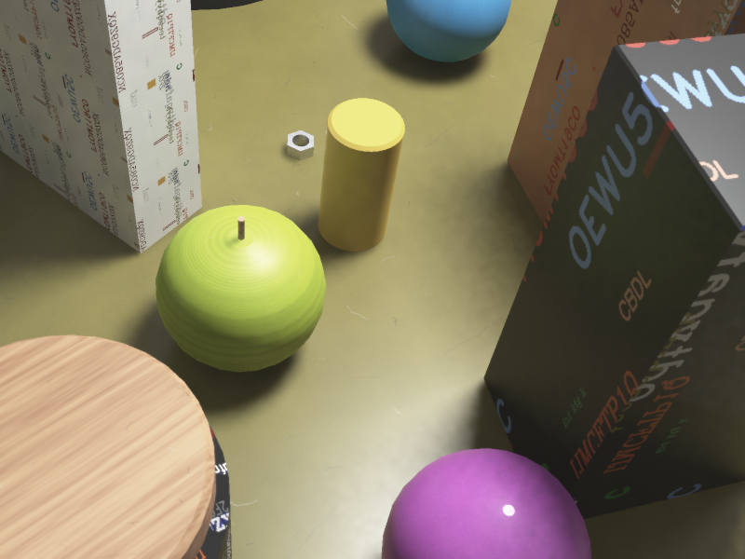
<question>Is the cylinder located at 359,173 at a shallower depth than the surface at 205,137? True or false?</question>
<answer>True</answer>
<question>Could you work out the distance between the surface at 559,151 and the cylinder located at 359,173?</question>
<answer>Looks like 9.7 centimeters.</answer>
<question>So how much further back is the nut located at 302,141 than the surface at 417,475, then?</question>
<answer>The nut located at 302,141 is 15.4 centimeters farther back.</answer>
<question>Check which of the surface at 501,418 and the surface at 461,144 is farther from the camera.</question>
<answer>The surface at 461,144 is the farther one.</answer>
